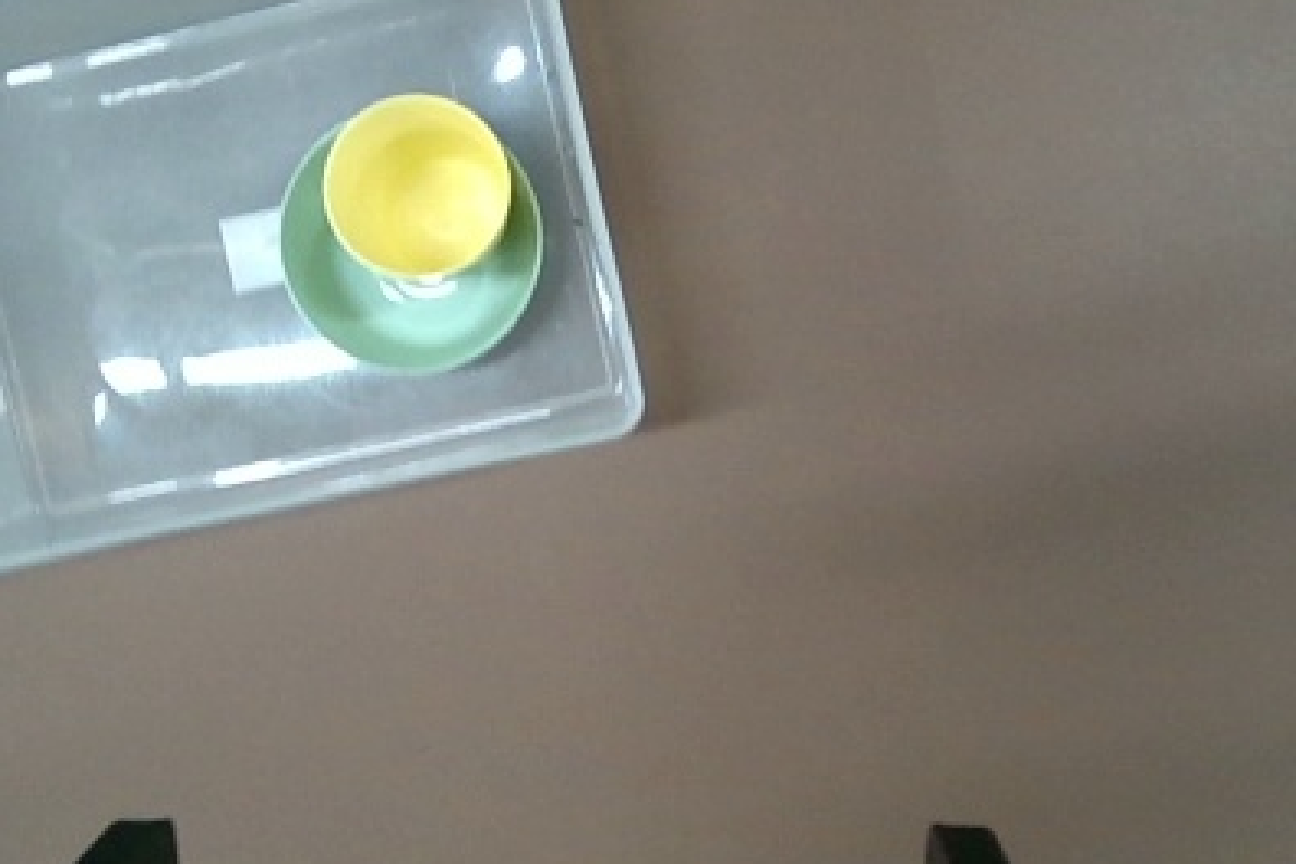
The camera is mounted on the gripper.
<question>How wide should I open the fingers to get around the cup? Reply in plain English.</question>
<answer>Measured across, the cup comes to 77 mm.</answer>
